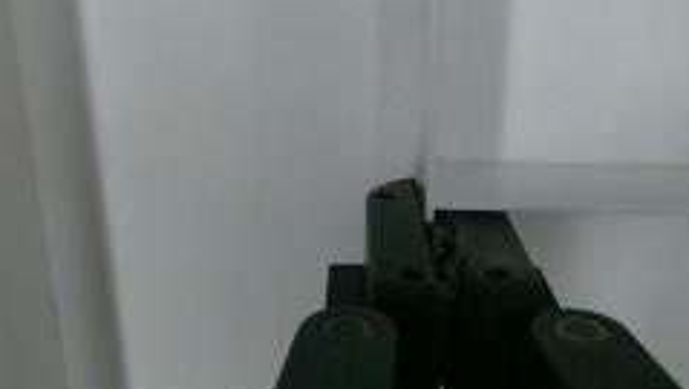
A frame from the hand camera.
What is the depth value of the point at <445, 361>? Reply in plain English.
Looking through the camera, the point at <445, 361> is about 8.2 centimeters away.
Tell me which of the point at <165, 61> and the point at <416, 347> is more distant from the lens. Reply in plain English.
Between the point at <165, 61> and the point at <416, 347>, the object deeper in the scene is the point at <165, 61>.
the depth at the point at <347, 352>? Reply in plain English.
The distance between the lens and the point at <347, 352> is 6.7 centimeters.
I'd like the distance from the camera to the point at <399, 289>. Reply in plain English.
From the viewpoint of this photo, the point at <399, 289> is 8.0 centimeters away.
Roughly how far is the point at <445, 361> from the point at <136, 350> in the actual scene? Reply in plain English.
The actual distance between the point at <445, 361> and the point at <136, 350> is close to 13.2 centimeters.
